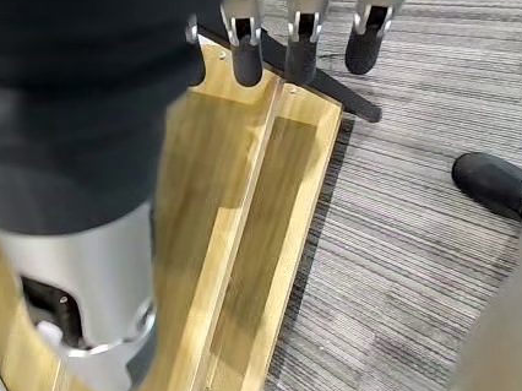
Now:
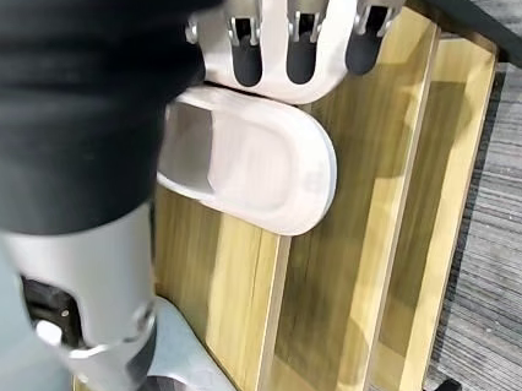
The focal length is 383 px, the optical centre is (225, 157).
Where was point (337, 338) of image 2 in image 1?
[171, 361]
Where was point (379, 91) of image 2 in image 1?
[230, 126]
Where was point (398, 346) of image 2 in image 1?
[239, 367]
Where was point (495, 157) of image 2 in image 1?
[340, 192]
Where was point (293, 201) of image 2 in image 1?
hidden
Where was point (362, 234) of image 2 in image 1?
[202, 260]
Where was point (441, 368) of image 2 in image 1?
[280, 384]
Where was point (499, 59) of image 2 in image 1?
[344, 109]
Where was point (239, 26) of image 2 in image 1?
on the gripper
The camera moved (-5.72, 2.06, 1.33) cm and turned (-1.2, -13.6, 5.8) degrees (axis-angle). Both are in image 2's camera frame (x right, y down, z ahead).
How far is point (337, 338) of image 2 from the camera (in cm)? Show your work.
Match in image 1: (171, 361)
Lens distortion: small
Corrected for the turn = (171, 361) rotated by (1.2, 13.6, -5.8) degrees = (283, 351)
Disparity in x = 283 - 337 = -54 px
Pixels from centre = 283 - 225 = 58 px
Depth = (focal length · move right - pixels from centre · move ahead) / disparity = (383 · (-5.72) - 58 · 1.33) / (-54) = (-2190.76 - 77.14) / (-54) = -2267.9 / (-54) = 42.0 cm
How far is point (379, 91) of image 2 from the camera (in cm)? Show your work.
Match in image 1: (230, 126)
Lens distortion: small
Corrected for the turn = (230, 126) rotated by (1.2, 13.6, -5.8) degrees = (319, 112)
Disparity in x = 319 - 379 = -60 px
Pixels from centre = 319 - 225 = 94 px
Depth = (focal length · move right - pixels from centre · move ahead) / disparity = (383 · (-5.72) - 94 · 1.33) / (-60) = (-2190.76 - 125.02) / (-60) = -2315.78 / (-60) = 38.6 cm
